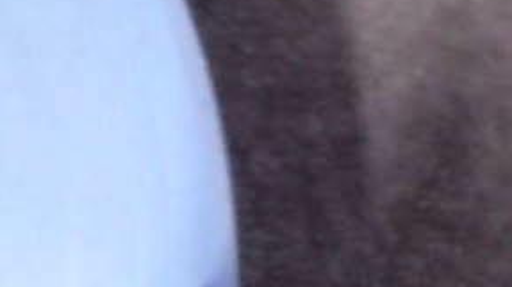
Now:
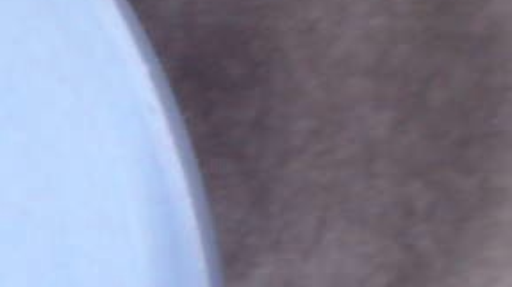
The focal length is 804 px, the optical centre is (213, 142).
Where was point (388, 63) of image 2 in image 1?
[490, 215]
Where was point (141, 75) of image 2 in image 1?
moved
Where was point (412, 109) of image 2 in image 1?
out of view
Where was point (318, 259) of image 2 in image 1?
out of view
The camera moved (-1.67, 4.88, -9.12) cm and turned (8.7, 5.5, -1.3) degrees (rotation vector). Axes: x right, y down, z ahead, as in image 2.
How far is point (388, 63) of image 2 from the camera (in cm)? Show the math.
Match in image 1: (490, 215)
Lens distortion: small
Corrected for the turn = (490, 215) rotated by (-8.7, -5.5, 1.3) degrees = (409, 342)
Disparity in y = 342 - 63 = 279 px
Pixels from centre = 342 - 142 = 200 px
Depth = (focal length * move down - pixels from centre * move ahead) / disparity = (804 * 4.88 - 200 * (-9.12)) / 279 = (3923.52 - (-1824)) / 279 = 5747.52 / 279 = 20.6 cm
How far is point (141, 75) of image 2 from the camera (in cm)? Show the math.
Match in image 1: it moved, so can't triangulate
Depth ≈ 10.3 cm
